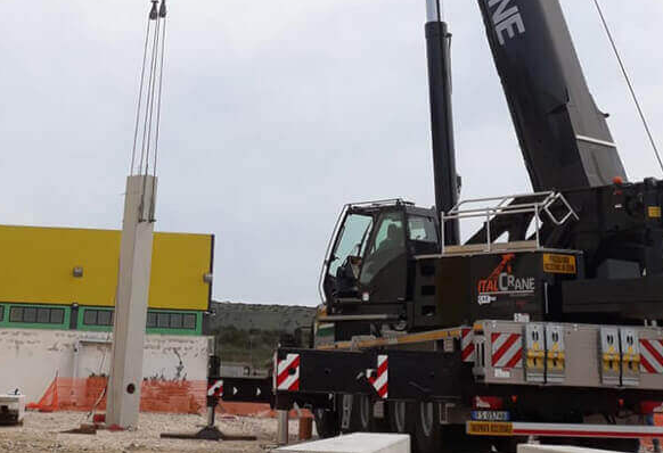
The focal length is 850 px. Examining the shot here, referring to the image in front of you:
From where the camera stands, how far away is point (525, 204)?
10855mm

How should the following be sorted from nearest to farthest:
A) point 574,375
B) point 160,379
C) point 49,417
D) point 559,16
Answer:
point 574,375
point 559,16
point 49,417
point 160,379

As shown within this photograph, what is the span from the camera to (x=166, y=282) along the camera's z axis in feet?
122

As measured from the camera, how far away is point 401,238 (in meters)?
11.7

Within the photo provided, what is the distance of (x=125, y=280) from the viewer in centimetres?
1729

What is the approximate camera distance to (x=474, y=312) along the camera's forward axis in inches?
403

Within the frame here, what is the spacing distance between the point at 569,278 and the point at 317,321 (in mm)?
4473

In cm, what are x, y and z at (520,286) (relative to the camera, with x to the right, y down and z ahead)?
(218, 69, 994)

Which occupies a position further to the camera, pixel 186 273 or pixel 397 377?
pixel 186 273

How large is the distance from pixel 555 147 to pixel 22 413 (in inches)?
540

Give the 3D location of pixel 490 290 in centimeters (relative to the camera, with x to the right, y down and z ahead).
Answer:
(188, 76, 1016)

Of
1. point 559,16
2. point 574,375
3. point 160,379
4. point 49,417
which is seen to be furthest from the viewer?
point 160,379

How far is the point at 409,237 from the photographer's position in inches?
460

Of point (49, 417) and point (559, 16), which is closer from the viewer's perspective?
point (559, 16)

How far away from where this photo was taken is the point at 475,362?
9.56m

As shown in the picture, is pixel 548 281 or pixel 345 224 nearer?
pixel 548 281

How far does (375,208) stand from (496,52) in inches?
108

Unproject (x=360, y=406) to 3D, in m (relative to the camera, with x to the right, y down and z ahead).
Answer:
(0.40, 2.53, 12.01)

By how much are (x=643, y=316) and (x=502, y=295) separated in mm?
1529

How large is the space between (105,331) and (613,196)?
28792 mm

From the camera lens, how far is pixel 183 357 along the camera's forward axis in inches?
1303

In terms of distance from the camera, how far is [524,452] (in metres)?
7.43

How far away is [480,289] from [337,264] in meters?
2.87
